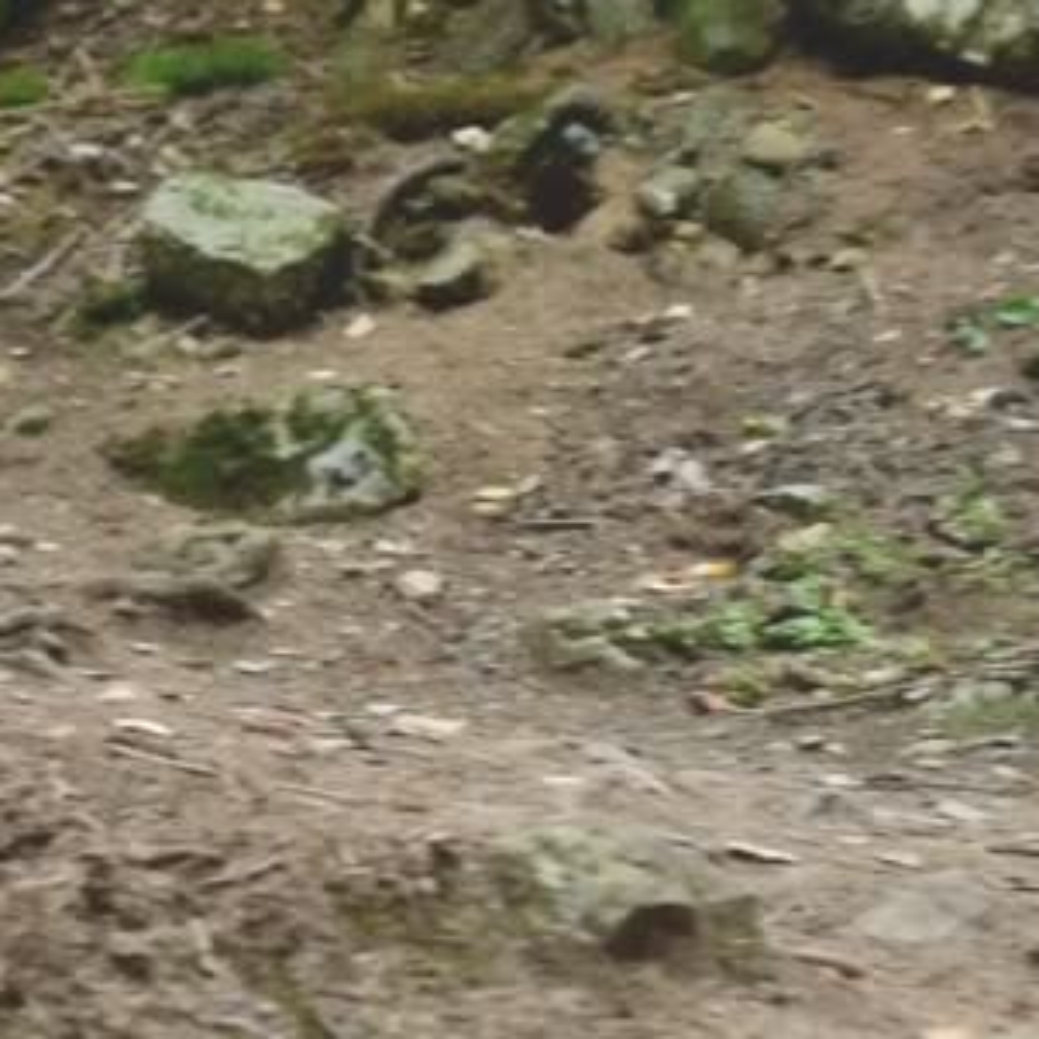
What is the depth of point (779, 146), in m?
6.70
